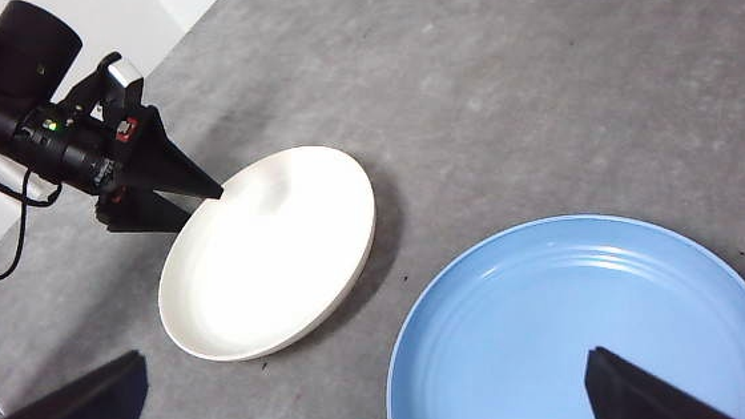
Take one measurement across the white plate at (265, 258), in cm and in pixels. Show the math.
Actual size ≈ 19.2 cm
Edge pixels: (173, 340), (364, 172)
Apparent size = √((364 - 173)² + (340 - 172)²) = 254 px
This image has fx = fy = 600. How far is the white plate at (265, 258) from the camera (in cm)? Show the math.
Depth = focal length × actual size / apparent size = 600 × 19.2 / 254 = 45.4 cm
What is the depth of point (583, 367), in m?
0.328
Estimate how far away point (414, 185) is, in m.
0.472
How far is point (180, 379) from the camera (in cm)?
46.6
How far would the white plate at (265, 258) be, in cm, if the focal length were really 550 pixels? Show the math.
Depth = focal length × actual size / apparent size = 550 × 19.2 / 254 = 41.6 cm
